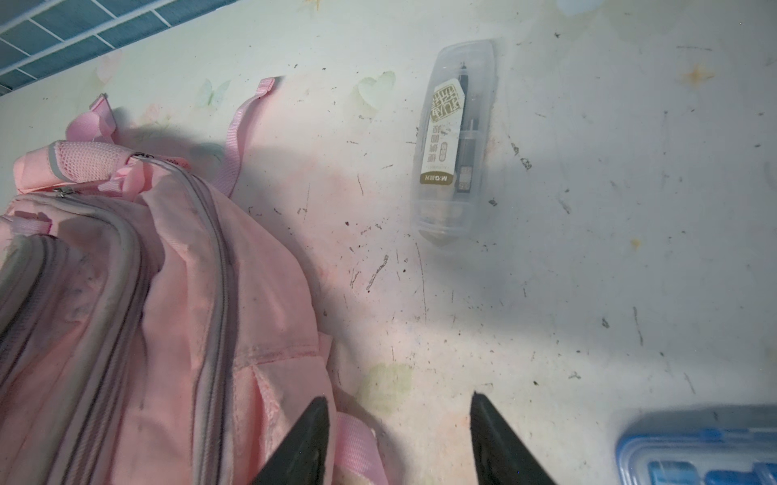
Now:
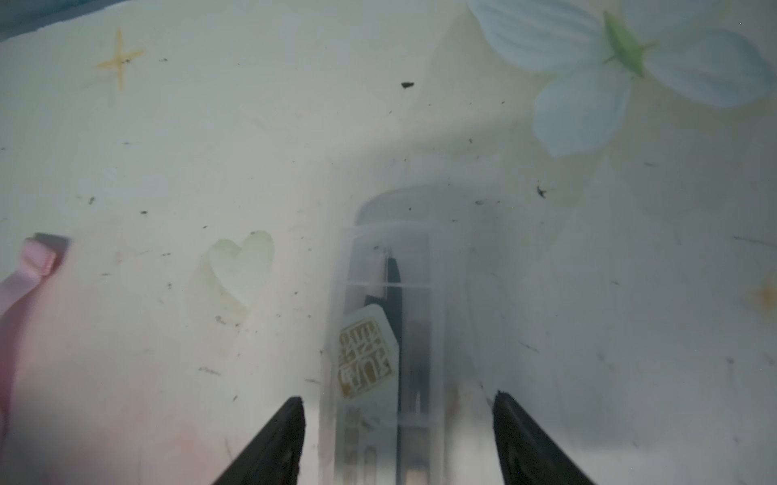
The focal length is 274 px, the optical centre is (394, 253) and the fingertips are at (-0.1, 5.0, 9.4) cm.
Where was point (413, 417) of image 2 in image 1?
[468, 132]
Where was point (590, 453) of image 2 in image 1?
[573, 172]
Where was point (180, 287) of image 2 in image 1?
[340, 103]
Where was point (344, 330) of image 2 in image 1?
[436, 92]
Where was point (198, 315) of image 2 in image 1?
[349, 116]
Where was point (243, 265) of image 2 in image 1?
[376, 89]
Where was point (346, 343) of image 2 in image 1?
[436, 97]
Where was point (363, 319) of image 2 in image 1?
[447, 85]
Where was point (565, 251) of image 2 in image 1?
[568, 64]
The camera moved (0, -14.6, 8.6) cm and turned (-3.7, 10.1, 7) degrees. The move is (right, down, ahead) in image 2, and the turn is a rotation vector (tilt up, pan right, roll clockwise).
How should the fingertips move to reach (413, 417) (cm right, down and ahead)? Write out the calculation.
Match in image 1: (468, 132)
Lens distortion: small
Corrected for the turn = (468, 132) rotated by (3.7, -10.1, -7) degrees = (403, 109)
Disparity in y = 109 - 417 = -308 px
Pixels from centre = 109 - 253 = -144 px
Depth = (focal length · move down - pixels from centre · move ahead) / disparity = (274 · (-14.6) - (-144) · 8.6) / (-308) = (-4000.4 - (-1238.4)) / (-308) = -2762 / (-308) = 9.0 cm
Right of the camera ≈ 0.6 cm
Down from the camera ≈ 5.0 cm
Offset = (right, down, depth) - fingertips = (0.6, 5.0, 9.0) - (-0.1, 5.0, 9.4) = (0.7, 0.0, -0.4) cm
If I closed now, would that point be between the fingertips? yes
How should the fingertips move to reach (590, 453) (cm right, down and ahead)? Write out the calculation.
Match in image 1: (573, 172)
Lens distortion: small
Corrected for the turn = (573, 172) rotated by (3.7, -10.1, -7) degrees = (503, 143)
Disparity in y = 143 - 453 = -310 px
Pixels from centre = 143 - 253 = -110 px
Depth = (focal length · move down - pixels from centre · move ahead) / disparity = (274 · (-14.6) - (-110) · 8.6) / (-310) = (-4000.4 - (-946)) / (-310) = -3054.4 / (-310) = 9.9 cm
Right of the camera ≈ 7.0 cm
Down from the camera ≈ 6.7 cm
Offset = (right, down, depth) - fingertips = (7.0, 6.7, 9.9) - (-0.1, 5.0, 9.4) = (7.1, 1.7, 0.5) cm
If I closed now, would that point be between the fingertips? no
